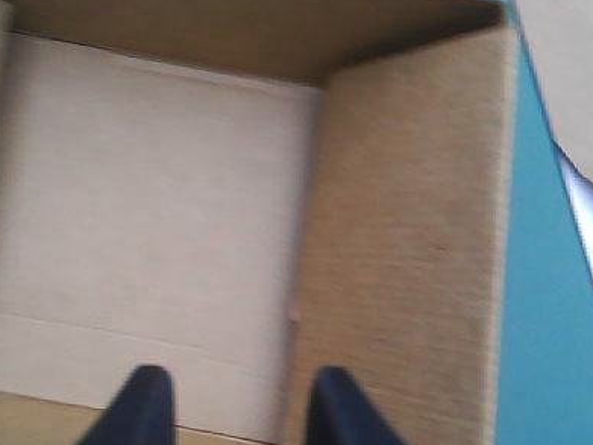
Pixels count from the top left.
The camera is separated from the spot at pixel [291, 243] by thirty-eight centimetres.
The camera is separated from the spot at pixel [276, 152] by thirty-nine centimetres.
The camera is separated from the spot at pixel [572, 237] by forty centimetres.
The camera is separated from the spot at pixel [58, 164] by thirty-eight centimetres.
